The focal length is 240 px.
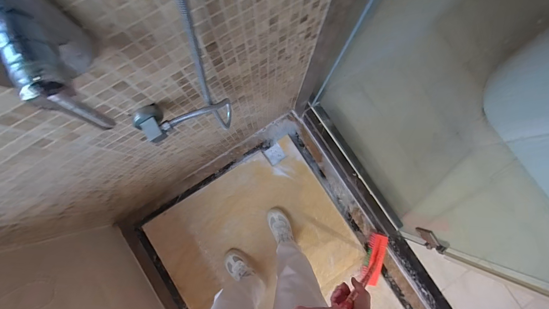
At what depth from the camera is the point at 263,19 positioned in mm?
463

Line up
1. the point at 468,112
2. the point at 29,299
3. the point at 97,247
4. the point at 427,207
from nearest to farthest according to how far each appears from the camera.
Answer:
1. the point at 29,299
2. the point at 97,247
3. the point at 427,207
4. the point at 468,112

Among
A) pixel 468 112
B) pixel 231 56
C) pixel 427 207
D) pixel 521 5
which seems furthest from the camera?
pixel 521 5

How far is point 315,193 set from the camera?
4.092ft

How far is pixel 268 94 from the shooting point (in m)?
0.859

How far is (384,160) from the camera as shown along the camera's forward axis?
128.5cm

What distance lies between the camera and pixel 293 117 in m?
1.298

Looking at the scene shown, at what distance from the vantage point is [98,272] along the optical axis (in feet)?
3.352

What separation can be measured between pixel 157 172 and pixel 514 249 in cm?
160.0

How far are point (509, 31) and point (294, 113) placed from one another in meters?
1.585

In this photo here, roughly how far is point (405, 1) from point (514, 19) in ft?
3.542

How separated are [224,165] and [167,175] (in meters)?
0.309

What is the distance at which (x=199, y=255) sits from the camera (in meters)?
1.192

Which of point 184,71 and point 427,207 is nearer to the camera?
point 184,71

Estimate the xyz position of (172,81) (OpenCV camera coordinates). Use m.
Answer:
(-0.202, -0.144, 0.475)

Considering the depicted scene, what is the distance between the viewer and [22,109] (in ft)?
1.084

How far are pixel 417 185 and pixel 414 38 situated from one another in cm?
71.3

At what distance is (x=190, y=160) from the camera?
1.034 metres

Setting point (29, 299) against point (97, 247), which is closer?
point (29, 299)

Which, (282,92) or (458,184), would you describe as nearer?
(282,92)

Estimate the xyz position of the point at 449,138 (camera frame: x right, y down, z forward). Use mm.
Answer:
(952, -87, 1302)

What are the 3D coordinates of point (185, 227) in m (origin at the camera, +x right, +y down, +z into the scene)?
(-0.452, 0.370, 1.213)

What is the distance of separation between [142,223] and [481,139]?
5.868ft
